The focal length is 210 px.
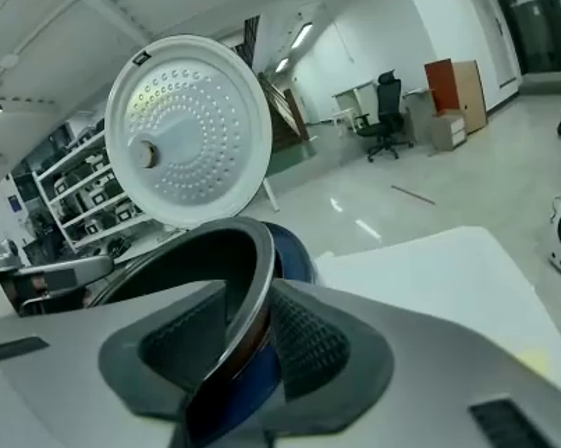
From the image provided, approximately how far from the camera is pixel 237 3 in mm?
1848

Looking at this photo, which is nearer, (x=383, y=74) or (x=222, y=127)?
(x=222, y=127)

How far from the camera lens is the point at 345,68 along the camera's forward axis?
336.9 centimetres

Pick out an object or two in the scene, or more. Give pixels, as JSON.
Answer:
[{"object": "rice cooker", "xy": [291, 249]}]

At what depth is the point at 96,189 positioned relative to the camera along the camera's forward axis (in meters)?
2.38

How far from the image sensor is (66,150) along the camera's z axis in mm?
2020

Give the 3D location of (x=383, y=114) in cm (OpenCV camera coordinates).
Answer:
(143.4, -139.0, 247.6)

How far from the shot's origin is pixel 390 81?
228.8cm

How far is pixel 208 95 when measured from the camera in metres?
0.22

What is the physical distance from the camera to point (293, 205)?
260.4 centimetres

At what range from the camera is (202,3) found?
1628mm

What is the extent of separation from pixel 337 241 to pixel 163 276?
63.45 inches

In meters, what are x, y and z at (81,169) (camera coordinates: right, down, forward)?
(-2.948, -0.672, 2.241)

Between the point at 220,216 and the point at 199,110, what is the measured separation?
0.474ft

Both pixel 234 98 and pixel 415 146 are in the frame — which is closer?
pixel 234 98

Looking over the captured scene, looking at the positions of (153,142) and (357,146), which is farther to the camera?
(357,146)

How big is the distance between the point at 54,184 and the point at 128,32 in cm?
264.5

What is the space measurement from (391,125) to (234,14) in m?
2.67
